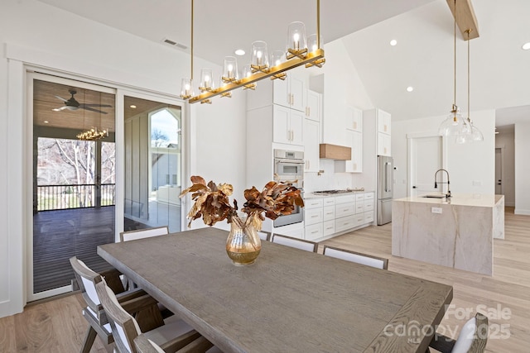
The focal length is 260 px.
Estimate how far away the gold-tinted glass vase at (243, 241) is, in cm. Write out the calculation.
Opposite edges: (243, 217), (243, 265)
Actual span ≈ 27.7 cm
Apparent span = 265 - 217 = 48 px
Depth = focal length * actual span / apparent span = 260 * 27.7 / 48 = 150.0 cm
